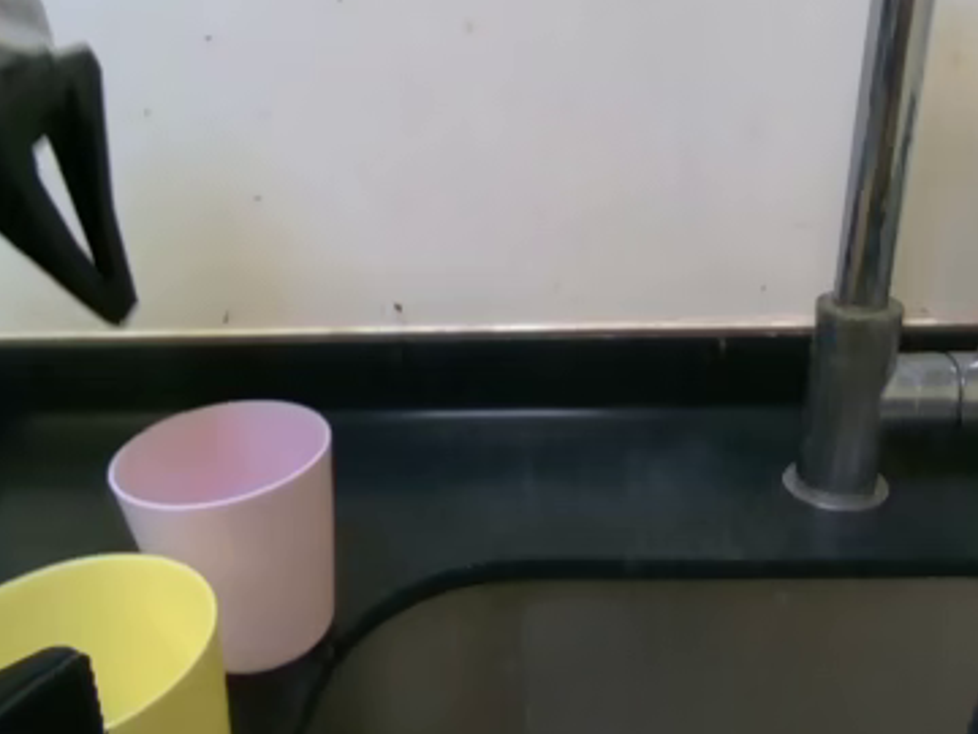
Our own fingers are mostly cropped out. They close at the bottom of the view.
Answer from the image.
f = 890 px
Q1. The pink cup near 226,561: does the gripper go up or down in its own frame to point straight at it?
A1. Go down.

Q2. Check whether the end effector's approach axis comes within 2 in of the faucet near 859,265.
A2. No.

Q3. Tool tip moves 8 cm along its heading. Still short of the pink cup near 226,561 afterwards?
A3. Yes.

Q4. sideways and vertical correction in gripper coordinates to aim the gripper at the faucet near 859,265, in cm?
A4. Shift 13.7 cm right and 5.2 cm down.

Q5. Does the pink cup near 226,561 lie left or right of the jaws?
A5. Left, I think.

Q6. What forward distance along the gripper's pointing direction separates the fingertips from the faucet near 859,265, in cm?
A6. Still 30.0 cm.

